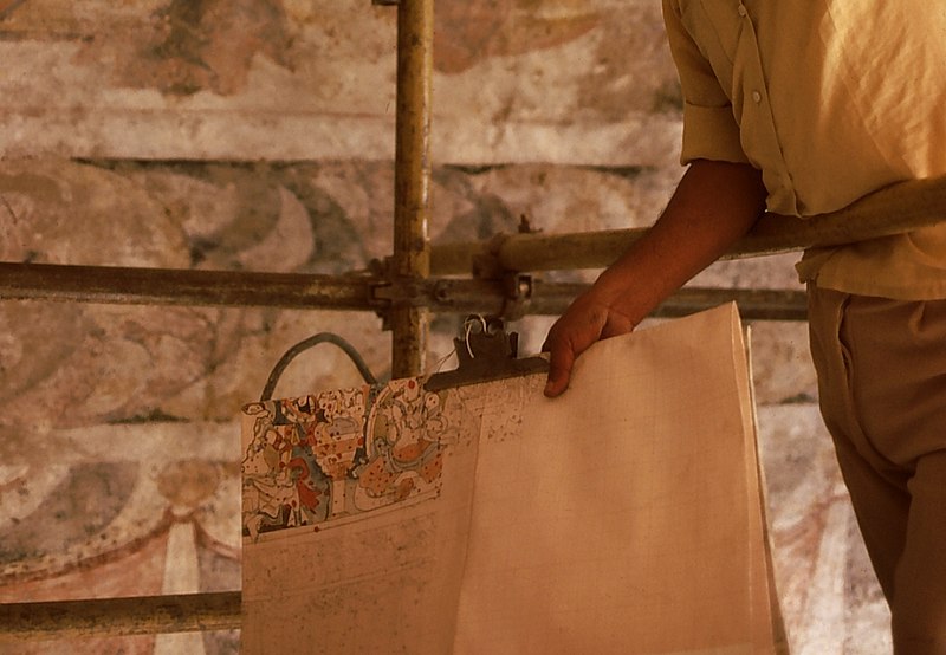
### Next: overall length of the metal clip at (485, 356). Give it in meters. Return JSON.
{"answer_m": 0.12}

